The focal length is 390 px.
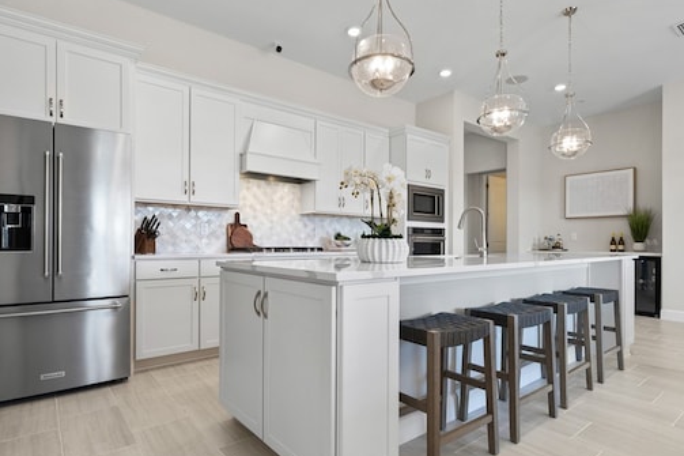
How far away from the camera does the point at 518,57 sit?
14.7 ft

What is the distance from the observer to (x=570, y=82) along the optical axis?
5134 millimetres

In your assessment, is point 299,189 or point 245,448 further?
point 299,189

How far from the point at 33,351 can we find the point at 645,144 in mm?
7684

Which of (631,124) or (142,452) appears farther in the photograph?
(631,124)

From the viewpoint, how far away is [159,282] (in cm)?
315

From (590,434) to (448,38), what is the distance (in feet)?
12.2

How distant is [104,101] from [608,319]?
4.57 metres

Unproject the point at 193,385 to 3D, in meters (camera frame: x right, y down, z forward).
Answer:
(-1.07, 1.14, 2.79)

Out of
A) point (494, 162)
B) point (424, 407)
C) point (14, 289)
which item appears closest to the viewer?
point (424, 407)

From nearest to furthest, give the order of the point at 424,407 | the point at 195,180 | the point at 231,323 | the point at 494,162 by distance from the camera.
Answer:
1. the point at 424,407
2. the point at 231,323
3. the point at 195,180
4. the point at 494,162

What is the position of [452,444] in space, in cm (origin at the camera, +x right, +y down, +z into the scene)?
(56, 110, 193)

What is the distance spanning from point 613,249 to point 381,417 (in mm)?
5993

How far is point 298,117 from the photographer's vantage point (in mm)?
4313

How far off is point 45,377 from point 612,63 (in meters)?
6.22

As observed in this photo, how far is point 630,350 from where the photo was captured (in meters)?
3.60

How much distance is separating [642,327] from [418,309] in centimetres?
423

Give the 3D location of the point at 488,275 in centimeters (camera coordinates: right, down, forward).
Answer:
(92, 30, 243)

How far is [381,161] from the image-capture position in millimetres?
5073

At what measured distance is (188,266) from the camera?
3.29m

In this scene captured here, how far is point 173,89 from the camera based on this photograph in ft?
11.5

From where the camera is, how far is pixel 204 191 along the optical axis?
367cm

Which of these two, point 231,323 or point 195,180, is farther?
point 195,180
